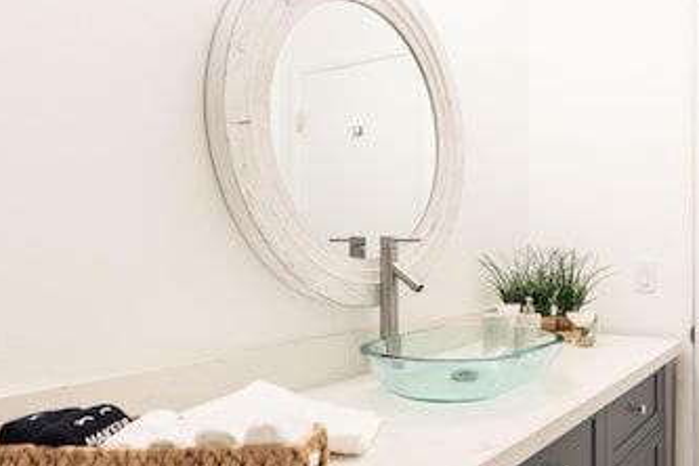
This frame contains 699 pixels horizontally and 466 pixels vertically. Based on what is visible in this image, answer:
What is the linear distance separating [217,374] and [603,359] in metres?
1.02

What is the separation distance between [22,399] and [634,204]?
1.77 meters

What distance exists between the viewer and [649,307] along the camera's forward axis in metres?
1.97

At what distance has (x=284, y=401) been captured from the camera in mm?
1032

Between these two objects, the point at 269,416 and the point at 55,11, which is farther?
the point at 55,11

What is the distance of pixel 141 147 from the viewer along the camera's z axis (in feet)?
3.94

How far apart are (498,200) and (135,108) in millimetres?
1283

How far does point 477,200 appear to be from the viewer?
2.03 m

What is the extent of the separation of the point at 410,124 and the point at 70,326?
98 cm

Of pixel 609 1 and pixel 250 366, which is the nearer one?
pixel 250 366

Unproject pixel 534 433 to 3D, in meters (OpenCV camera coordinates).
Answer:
(0.32, 0.35, 1.05)

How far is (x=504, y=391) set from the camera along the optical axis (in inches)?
51.4

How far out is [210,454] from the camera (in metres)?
0.79

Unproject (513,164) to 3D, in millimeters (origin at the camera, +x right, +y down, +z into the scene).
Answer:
(590, -244, 2205)

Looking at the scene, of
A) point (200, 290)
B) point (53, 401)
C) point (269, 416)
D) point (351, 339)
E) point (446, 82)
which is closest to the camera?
point (269, 416)

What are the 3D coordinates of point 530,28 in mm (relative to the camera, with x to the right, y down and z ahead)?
(679, -762, 2309)

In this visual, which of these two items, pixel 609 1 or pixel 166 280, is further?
pixel 609 1

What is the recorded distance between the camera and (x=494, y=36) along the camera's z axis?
2.12 m

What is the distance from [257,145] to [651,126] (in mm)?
1358

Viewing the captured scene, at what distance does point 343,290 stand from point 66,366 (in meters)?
0.59

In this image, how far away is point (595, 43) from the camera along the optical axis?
2130 mm

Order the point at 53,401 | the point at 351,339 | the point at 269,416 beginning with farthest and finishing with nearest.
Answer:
the point at 351,339, the point at 53,401, the point at 269,416

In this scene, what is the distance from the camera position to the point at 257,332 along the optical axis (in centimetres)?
137
